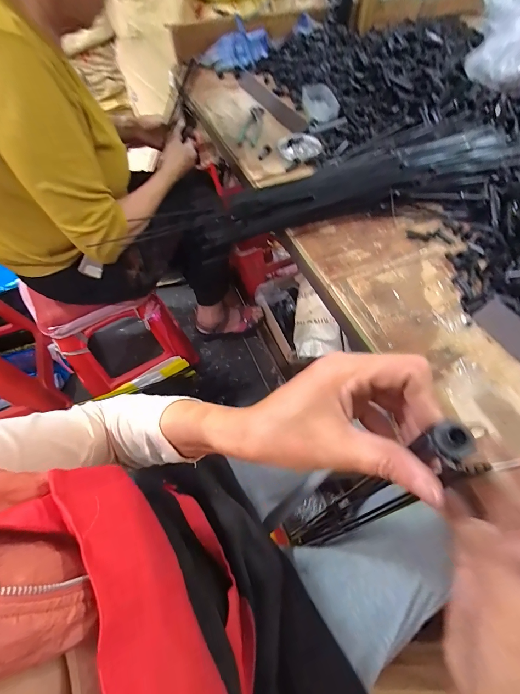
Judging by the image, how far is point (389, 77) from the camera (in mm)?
763

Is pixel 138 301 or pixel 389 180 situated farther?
pixel 138 301

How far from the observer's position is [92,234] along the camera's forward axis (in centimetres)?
57.9

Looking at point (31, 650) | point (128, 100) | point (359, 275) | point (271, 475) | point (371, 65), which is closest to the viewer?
point (31, 650)

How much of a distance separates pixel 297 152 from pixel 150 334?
3.089 feet

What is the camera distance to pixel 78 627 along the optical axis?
166 mm

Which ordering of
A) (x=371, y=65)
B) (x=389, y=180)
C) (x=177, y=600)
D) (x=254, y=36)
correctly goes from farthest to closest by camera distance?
(x=254, y=36), (x=371, y=65), (x=389, y=180), (x=177, y=600)

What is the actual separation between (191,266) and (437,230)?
1.798ft

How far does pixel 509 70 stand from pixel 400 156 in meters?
0.349

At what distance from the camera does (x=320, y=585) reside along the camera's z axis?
407 mm

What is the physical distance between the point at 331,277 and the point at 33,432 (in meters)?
0.423

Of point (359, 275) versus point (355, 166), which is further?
point (355, 166)

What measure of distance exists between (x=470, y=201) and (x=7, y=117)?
0.763m

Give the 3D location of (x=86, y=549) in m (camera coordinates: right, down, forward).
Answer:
(-0.102, 0.119, 0.187)

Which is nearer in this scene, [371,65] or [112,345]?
[371,65]

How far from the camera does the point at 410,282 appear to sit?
49.4cm

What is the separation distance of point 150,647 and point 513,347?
510mm

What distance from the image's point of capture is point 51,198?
516mm

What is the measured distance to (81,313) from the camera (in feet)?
2.723

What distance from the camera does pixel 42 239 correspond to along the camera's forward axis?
60.7 cm

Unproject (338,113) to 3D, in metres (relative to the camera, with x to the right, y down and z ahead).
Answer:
(0.175, -0.523, 0.712)

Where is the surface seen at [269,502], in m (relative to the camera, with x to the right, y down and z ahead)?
(0.013, 0.226, 0.461)

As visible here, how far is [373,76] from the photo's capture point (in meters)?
0.770
